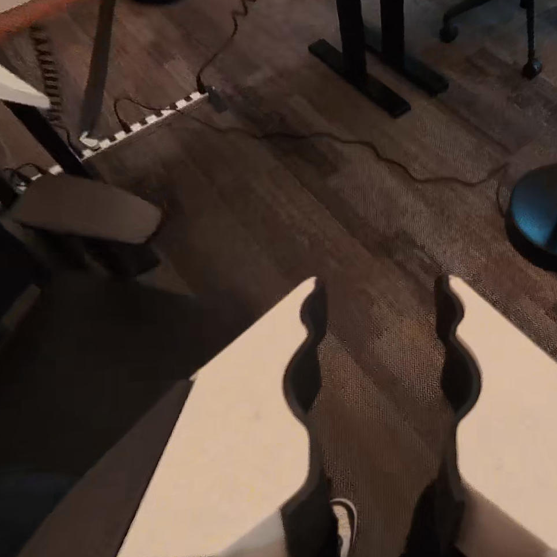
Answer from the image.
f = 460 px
camera depth of point (288, 105)	191.7 centimetres
more distant: point (352, 452) or point (550, 455)	point (352, 452)
camera depth of point (556, 458)	6.4 centimetres
depth reading for point (169, 441)	8.3 centimetres
depth to point (263, 128)	187.3 centimetres
camera range to point (164, 55)	226.4 centimetres
3D distance between point (288, 105) and point (169, 441)	195.7 centimetres
